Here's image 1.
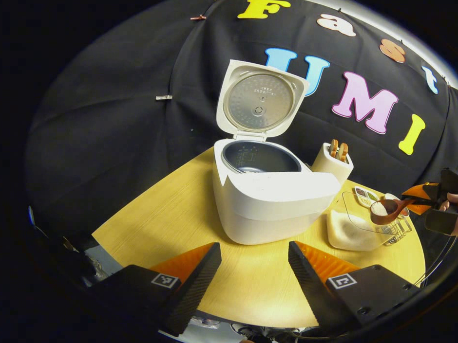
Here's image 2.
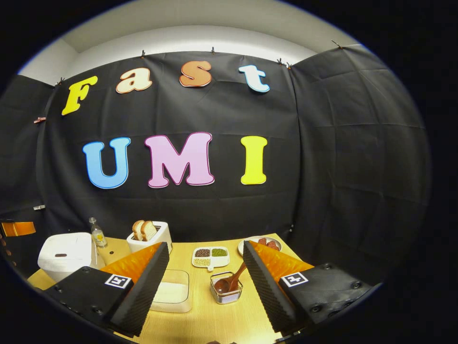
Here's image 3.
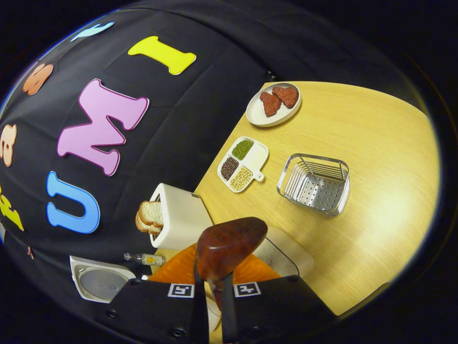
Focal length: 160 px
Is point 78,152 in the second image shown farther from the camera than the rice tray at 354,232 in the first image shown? Yes
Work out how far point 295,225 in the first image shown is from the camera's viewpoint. 26.1 cm
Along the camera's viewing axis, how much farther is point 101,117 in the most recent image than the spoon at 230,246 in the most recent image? 32.4 cm
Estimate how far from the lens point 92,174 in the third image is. 44.2 cm
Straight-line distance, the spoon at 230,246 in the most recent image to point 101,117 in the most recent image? 64.9 cm
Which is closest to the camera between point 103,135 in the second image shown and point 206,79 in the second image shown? Point 103,135 in the second image shown
